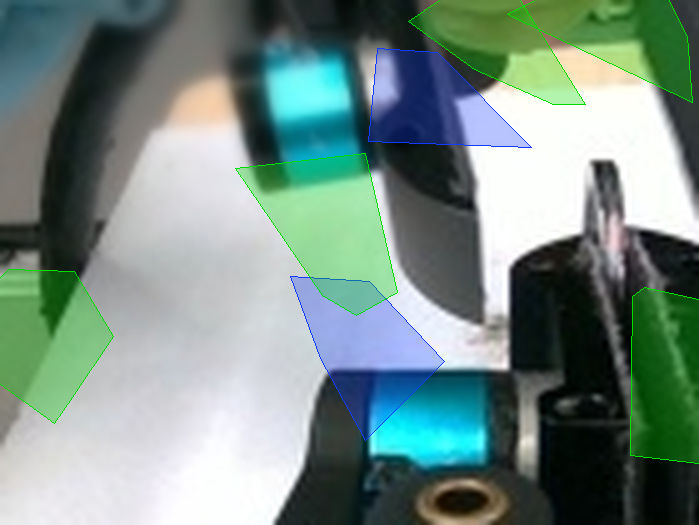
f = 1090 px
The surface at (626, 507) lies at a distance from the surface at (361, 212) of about 38.6 cm.
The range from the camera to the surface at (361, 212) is 46.1 cm.
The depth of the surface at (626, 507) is 7.7 cm.
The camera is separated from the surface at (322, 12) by 14.1 cm.
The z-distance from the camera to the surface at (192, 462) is 35.9 cm.
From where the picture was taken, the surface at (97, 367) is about 40.8 cm away.
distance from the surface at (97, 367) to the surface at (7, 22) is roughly 13.5 cm
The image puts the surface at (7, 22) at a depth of 32.4 cm.
